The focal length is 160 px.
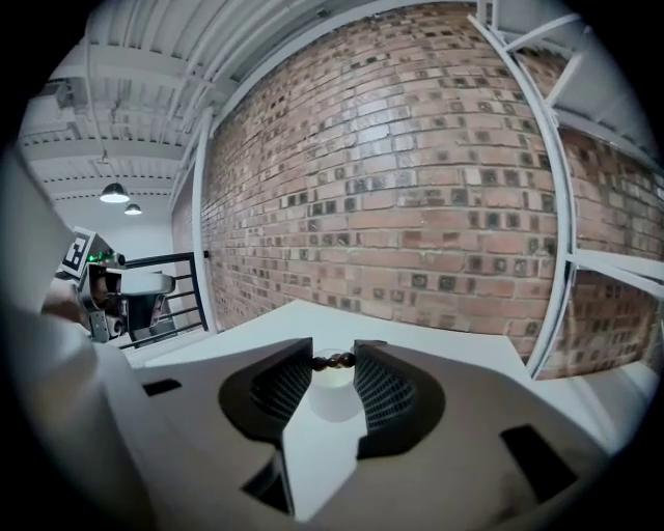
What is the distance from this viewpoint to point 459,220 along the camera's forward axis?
359 mm

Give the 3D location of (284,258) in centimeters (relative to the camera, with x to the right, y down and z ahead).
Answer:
(-23.7, -2.1, 74.9)

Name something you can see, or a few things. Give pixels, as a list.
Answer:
- spoon (333, 360)

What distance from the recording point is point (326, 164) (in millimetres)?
558

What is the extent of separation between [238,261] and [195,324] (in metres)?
1.152

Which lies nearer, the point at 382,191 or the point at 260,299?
the point at 382,191

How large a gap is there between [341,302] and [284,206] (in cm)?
51.0

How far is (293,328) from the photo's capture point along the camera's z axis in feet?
1.564

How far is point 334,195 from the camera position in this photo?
55.8 centimetres

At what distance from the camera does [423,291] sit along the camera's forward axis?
0.438 metres

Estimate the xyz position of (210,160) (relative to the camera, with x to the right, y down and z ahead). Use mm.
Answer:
(-1394, -1169, 1308)

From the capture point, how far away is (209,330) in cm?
133.3

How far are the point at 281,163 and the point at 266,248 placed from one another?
0.456 m

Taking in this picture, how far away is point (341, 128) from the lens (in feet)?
1.631

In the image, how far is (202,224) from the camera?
153.5cm

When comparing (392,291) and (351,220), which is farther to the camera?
(351,220)

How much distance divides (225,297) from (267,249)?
3.076 feet

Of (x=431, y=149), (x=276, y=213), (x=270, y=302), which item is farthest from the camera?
(x=270, y=302)
